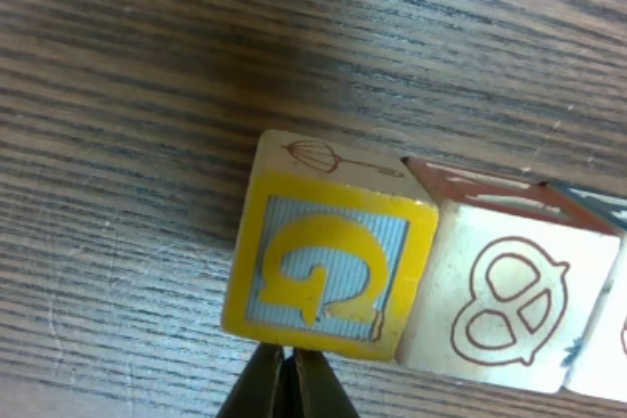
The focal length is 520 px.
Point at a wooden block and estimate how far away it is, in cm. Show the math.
Position in the image: (339, 220)
Endpoints: (239, 229), (421, 269)
Span in the image = √((421 - 239)² + (269 - 229)²) = 186 px
True span ≈ 2.9 cm
Depth = focal length × true span / span in the image = 520 × 2.9 / 186 = 8.1 cm
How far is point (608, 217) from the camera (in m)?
0.090
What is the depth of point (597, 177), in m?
0.109
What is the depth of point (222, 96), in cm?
10.4
